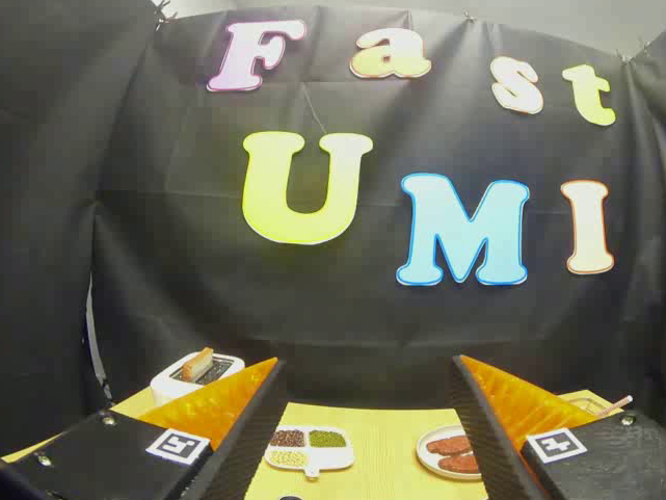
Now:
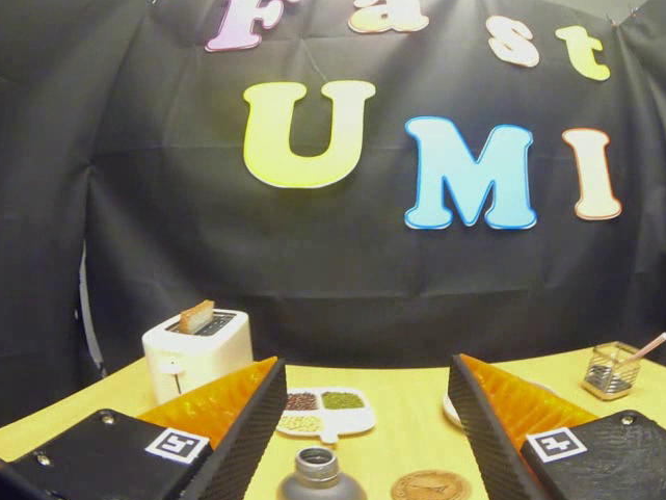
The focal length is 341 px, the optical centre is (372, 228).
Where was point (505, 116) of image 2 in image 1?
[503, 169]
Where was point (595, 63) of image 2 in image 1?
[601, 107]
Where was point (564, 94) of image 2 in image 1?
[566, 142]
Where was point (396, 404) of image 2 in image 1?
[374, 445]
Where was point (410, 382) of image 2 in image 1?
[390, 424]
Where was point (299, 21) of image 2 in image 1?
[301, 60]
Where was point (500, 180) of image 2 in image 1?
[493, 237]
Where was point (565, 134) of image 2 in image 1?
[563, 187]
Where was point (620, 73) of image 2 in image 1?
[626, 116]
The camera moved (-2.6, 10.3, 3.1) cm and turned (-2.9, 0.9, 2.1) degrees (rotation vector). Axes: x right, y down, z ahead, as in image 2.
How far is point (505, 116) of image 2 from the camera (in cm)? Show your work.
In image 1: (503, 169)
Lens distortion: too large to triangulate
Depth ≈ 79.0 cm
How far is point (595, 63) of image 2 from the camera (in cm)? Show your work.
In image 1: (601, 107)
Lens distortion: too large to triangulate
Depth ≈ 86.4 cm
